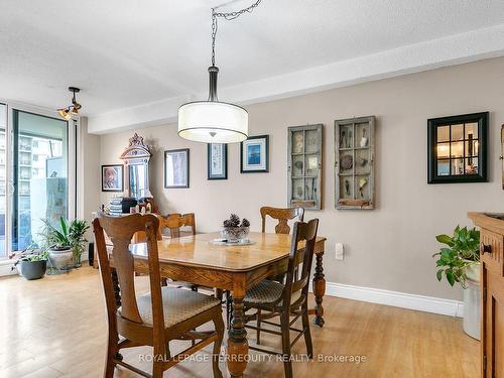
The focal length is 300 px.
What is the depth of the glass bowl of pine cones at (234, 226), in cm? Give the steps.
Edges: (235, 213), (235, 243)
Actual size ≈ 21.0 cm
Size in the image = 243 − 213 = 30 px
Distance = focal length × actual size ÷ size in the image = 300 × 21.0 ÷ 30 = 210.0 cm
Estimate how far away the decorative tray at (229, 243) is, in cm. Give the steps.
Edges: (210, 241), (255, 242)
Actual size ≈ 32.5 cm
Size in the image = √((255 − 210)² + (242 − 241)²) = 45 px
Distance = focal length × actual size ÷ size in the image = 300 × 32.5 ÷ 45 = 216.7 cm
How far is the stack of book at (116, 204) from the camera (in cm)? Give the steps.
Edges: (115, 196), (115, 215)
Actual size ≈ 28.4 cm
Size in the image = 215 − 196 = 19 px
Distance = focal length × actual size ÷ size in the image = 300 × 28.4 ÷ 19 = 448.4 cm
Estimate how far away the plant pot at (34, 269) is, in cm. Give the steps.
Edges: (20, 269), (46, 269)
Actual size ≈ 33.5 cm
Size in the image = 46 − 20 = 26 px
Distance = focal length × actual size ÷ size in the image = 300 × 33.5 ÷ 26 = 386.5 cm
